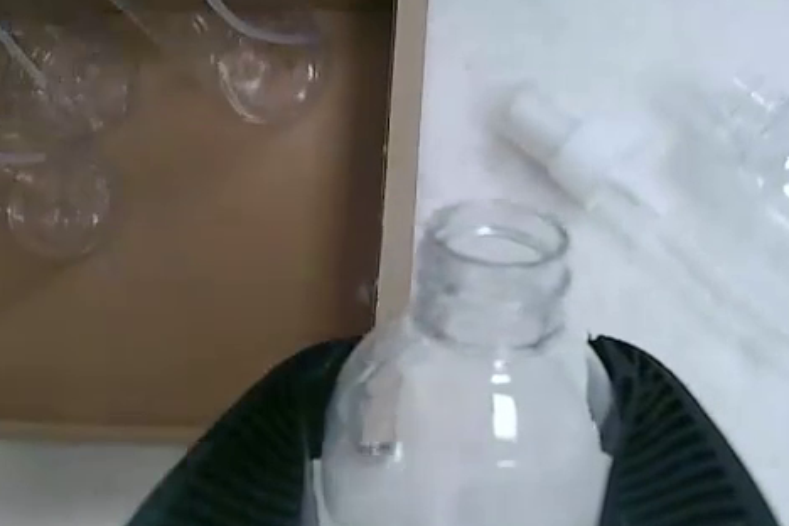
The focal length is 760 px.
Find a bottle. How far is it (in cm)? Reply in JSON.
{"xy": [466, 462], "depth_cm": 10.8}
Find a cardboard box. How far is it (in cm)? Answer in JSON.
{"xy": [260, 243], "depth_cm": 26.4}
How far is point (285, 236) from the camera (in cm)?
26.4
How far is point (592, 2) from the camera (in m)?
0.260
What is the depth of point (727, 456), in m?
0.098
